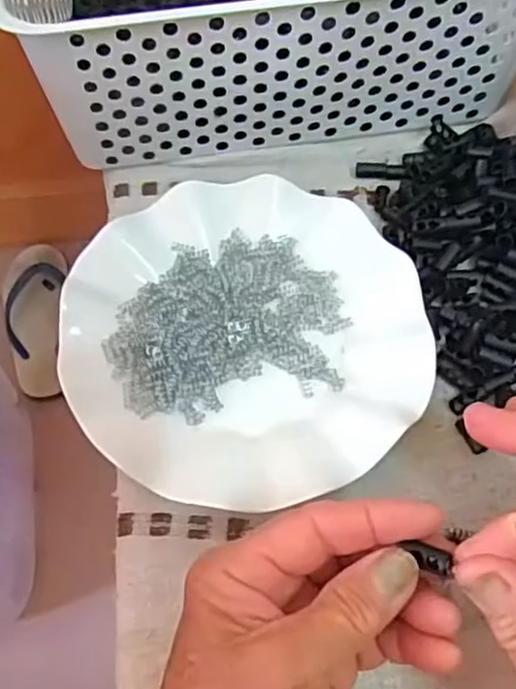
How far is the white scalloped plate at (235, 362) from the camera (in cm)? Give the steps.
Edges: (58, 345), (435, 345)
True span ~ 19.7 cm
Span in the image = 435 - 58 = 377 px
Focal length ~ 650 px
Depth = focal length * true span / span in the image = 650 * 19.7 / 377 = 34.0 cm
